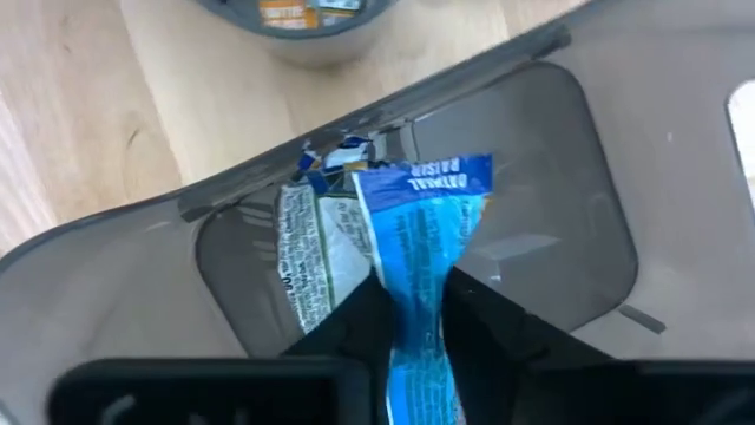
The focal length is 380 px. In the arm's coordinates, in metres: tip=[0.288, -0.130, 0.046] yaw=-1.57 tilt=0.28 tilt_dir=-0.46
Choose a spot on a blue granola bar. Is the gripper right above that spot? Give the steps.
Blue granola bar: pixel (420, 255)
Going straight down, the gripper lands at: (416, 279)
Offset right in the picture: about -0.005 m
Offset up in the picture: about 0.012 m
Picture right, in the arm's axes = (cos(yaw), sin(yaw)) = (cos(-1.57), sin(-1.57)) = (0.001, -1.000)
Picture up, in the arm's axes = (-sin(yaw), cos(yaw)) = (1.000, 0.001)
Move = offset right * picture right + offset up * picture up = -0.005 * (0.001, -1.000) + 0.012 * (1.000, 0.001) = (0.012, 0.005) m
New position = tip + move = (0.288, -0.130) + (0.012, 0.005) = (0.300, -0.125) m
Distance to move = sqrt(0.012^2 + 0.005^2) = 0.013 m
Lined up (within 0.02 m)? 0.013 < 0.02, so yes
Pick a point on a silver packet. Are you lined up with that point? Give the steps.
Silver packet: pixel (309, 260)
Going straight down, the gripper lands at: (416, 279)
Offset right in the picture: about -0.030 m
Offset up in the picture: about 0.005 m
Picture right, in the arm's axes = (cos(yaw), sin(yaw)) = (cos(-1.57), sin(-1.57)) = (0.001, -1.000)
Picture up, in the arm's axes = (-sin(yaw), cos(yaw)) = (1.000, 0.001)
Move = offset right * picture right + offset up * picture up = -0.030 * (0.001, -1.000) + 0.005 * (1.000, 0.001) = (0.005, 0.030) m
New position = tip + move = (0.288, -0.130) + (0.005, 0.030) = (0.293, -0.100) m
Distance to move = sqrt(0.005^2 + 0.030^2) = 0.030 m
Lined up (within 0.02 m)? 0.030 >= 0.02, so no
